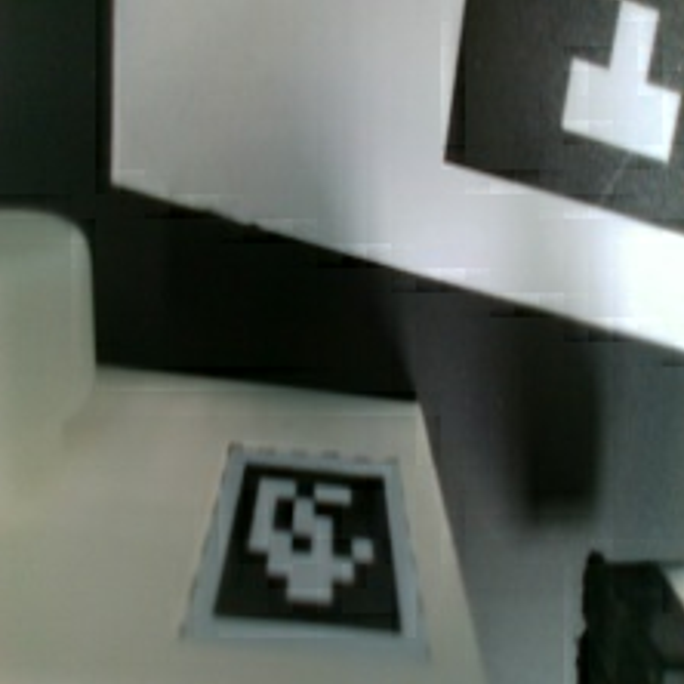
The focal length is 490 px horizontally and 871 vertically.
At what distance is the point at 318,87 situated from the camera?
7.8 centimetres

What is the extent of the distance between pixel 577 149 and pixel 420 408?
0.04 meters

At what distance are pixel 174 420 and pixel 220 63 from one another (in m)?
0.03

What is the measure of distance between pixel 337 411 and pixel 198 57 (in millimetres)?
39

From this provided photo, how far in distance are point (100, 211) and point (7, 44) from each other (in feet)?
0.06

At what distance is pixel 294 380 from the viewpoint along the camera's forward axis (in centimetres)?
8.6

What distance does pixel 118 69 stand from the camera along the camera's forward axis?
77mm

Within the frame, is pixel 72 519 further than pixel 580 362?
No

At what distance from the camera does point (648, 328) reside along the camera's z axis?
8.5cm

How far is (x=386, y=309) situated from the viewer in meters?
0.08

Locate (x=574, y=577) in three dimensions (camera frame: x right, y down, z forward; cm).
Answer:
(4.5, 2.6, 9.4)

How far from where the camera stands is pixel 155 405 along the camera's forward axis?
0.08 meters

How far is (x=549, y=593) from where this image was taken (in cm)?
9.5

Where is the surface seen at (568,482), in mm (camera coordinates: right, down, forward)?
(42, 15, 90)

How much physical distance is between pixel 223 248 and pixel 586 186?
61 mm

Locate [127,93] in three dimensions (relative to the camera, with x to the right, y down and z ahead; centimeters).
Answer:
(-3.4, -2.2, 7.8)

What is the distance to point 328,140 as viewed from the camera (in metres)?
0.08

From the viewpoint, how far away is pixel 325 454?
0.233 ft

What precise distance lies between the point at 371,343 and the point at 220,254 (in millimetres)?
27

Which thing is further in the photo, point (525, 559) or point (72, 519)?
point (525, 559)
